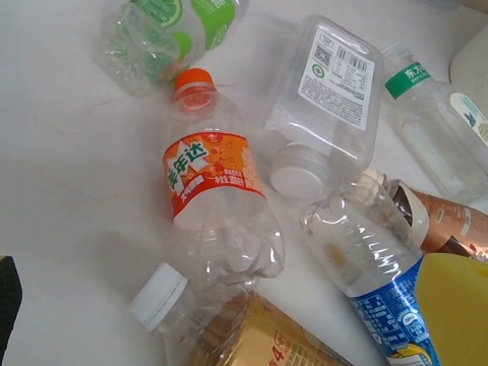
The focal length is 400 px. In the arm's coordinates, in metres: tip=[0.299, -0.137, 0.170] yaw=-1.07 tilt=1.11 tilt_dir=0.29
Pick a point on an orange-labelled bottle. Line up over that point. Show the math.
Orange-labelled bottle: pixel (215, 188)
Where the gripper would land: (105, 348)
Offset right in the picture ~ 0.040 m
Offset up in the picture ~ 0.075 m
Picture right, in the arm's axes = (cos(yaw), sin(yaw)) = (cos(-1.07), sin(-1.07)) = (0.480, -0.877)
Picture up, in the arm's axes = (-sin(yaw), cos(yaw)) = (0.877, 0.480)
Move = offset right * picture right + offset up * picture up = 0.040 * (0.480, -0.877) + 0.075 * (0.877, 0.480) = (0.085, 0.001) m
Target = tip + move = (0.299, -0.137) + (0.085, 0.001) = (0.384, -0.136) m
Distance to move = sqrt(0.085**2 + 0.001**2) = 0.085 m
Lined up to begin with (within 0.02 m)? 0.085 >= 0.02, so no
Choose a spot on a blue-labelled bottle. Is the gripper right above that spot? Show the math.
Blue-labelled bottle: pixel (382, 280)
Where the gripper would land: (105, 348)
Offset right in the picture ~ 0.153 m
Offset up in the picture ~ 0.037 m
Picture right, in the arm's axes = (cos(yaw), sin(yaw)) = (cos(-1.07), sin(-1.07)) = (0.480, -0.877)
Picture up, in the arm's axes = (-sin(yaw), cos(yaw)) = (0.877, 0.480)
Move = offset right * picture right + offset up * picture up = 0.153 * (0.480, -0.877) + 0.037 * (0.877, 0.480) = (0.106, -0.116) m
Target = tip + move = (0.299, -0.137) + (0.106, -0.116) = (0.405, -0.253) m
Distance to move = sqrt(0.106**2 + (-0.116)**2) = 0.157 m
Lined up (within 0.02 m)? 0.157 >= 0.02, so no
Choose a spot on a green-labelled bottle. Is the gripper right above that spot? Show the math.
Green-labelled bottle: pixel (169, 26)
Where the gripper would land: (105, 348)
Offset right in the picture ~ 0.005 m
Offset up in the picture ~ 0.189 m
Picture right, in the arm's axes = (cos(yaw), sin(yaw)) = (cos(-1.07), sin(-1.07)) = (0.480, -0.877)
Picture up, in the arm's axes = (-sin(yaw), cos(yaw)) = (0.877, 0.480)
Move = offset right * picture right + offset up * picture up = 0.005 * (0.480, -0.877) + 0.189 * (0.877, 0.480) = (0.168, 0.086) m
Target = tip + move = (0.299, -0.137) + (0.168, 0.086) = (0.467, -0.051) m
Distance to move = sqrt(0.168**2 + 0.086**2) = 0.189 m
Lined up (within 0.02 m)? 0.189 >= 0.02, so no
